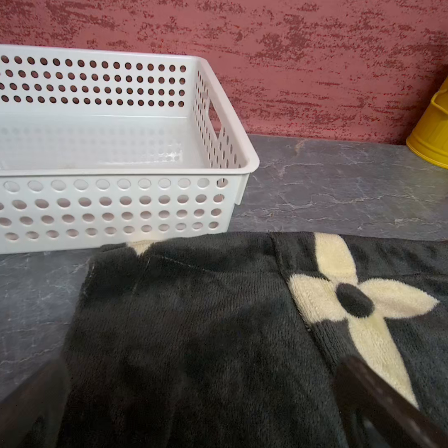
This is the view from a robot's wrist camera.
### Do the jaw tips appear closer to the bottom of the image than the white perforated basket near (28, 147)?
Yes.

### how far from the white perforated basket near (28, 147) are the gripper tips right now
Approximately 13.3 in.

